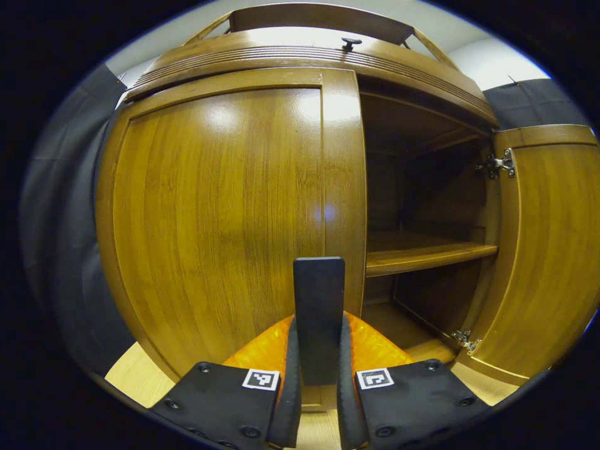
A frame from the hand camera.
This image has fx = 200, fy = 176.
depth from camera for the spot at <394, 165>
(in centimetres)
49.2 cm

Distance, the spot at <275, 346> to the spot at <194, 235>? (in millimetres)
122 mm

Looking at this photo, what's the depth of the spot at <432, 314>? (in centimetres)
36.4 cm

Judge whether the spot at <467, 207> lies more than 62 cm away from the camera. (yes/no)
No

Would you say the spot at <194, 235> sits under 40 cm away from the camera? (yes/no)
Yes

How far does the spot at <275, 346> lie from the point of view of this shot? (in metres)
0.096 m

